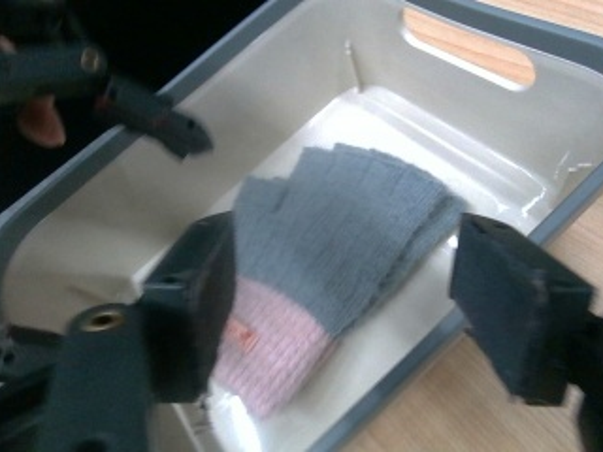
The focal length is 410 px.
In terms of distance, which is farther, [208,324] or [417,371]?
[417,371]

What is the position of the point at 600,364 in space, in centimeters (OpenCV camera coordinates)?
(4.5, 2.1, 6.1)

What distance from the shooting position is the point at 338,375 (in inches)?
8.16

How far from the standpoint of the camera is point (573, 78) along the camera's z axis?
0.166 m

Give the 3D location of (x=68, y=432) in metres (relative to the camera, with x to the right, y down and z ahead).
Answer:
(-0.028, 0.025, 0.049)

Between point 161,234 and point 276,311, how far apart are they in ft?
0.394

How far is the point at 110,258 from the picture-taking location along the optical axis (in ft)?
0.862

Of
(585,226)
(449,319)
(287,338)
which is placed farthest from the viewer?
(585,226)

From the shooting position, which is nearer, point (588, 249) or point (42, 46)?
point (42, 46)

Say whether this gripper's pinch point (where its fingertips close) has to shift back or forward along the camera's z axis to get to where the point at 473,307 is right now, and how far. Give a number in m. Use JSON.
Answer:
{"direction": "back", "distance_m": 0.021}

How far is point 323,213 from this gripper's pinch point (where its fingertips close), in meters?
0.116

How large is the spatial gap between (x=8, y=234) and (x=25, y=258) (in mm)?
16

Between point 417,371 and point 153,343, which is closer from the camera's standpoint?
point 153,343

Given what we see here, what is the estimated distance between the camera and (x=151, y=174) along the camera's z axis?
24.8 cm

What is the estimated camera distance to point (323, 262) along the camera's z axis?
0.693 ft

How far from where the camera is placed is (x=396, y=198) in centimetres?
21.7

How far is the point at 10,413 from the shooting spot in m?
0.069

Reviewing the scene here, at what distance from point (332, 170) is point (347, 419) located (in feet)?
0.502

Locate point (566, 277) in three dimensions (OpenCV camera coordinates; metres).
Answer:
(0.046, 0.009, 0.070)

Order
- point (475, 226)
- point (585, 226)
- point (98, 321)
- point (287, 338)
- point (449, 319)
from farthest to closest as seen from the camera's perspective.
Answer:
1. point (585, 226)
2. point (287, 338)
3. point (449, 319)
4. point (475, 226)
5. point (98, 321)

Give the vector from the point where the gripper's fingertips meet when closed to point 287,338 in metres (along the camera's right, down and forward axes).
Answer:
(-0.016, 0.045, 0.074)

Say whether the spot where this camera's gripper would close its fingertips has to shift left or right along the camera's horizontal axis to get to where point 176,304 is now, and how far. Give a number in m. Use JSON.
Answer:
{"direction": "left", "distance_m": 0.031}

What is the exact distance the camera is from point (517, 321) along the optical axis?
74mm

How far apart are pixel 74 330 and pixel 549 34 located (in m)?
0.191

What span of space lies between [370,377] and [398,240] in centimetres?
7.0

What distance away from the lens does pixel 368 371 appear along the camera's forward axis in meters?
0.204

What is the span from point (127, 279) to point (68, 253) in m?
0.046
